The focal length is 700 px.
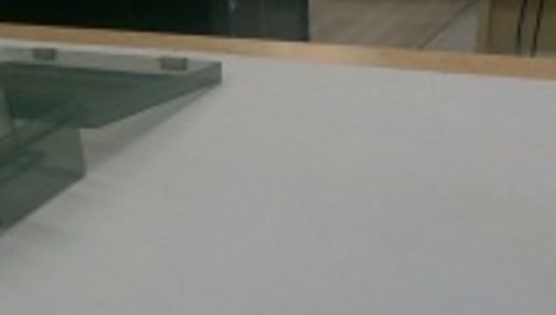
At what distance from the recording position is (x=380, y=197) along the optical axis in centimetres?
31.0

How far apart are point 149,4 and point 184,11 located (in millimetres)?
141

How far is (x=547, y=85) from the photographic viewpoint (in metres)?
0.42

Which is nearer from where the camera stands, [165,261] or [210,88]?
[165,261]

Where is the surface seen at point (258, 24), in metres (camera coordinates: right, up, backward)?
(-0.056, 0.360, -1.952)

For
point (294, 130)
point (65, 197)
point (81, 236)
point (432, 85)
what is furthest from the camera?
point (432, 85)

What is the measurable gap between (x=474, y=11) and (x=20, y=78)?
2.83m

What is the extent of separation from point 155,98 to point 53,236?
15.0 cm

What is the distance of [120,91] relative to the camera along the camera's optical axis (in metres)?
0.45

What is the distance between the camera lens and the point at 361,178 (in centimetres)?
32.8

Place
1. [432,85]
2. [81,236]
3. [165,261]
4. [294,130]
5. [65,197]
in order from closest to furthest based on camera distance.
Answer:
[165,261]
[81,236]
[65,197]
[294,130]
[432,85]

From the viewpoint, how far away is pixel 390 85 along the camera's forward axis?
0.43 meters

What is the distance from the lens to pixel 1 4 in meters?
1.13

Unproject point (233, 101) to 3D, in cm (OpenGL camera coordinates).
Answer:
(-2.8, 3.4, -43.4)

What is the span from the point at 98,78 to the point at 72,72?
32mm

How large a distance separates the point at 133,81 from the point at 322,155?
0.17 m

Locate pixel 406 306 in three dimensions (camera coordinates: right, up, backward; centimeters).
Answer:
(4.4, -5.2, -24.0)

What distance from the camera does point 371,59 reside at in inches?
21.45

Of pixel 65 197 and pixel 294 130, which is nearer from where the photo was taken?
pixel 65 197

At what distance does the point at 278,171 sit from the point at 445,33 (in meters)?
2.61

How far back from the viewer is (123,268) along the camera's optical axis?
0.27m

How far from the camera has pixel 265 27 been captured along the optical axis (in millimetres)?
1998

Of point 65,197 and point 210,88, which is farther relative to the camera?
point 210,88
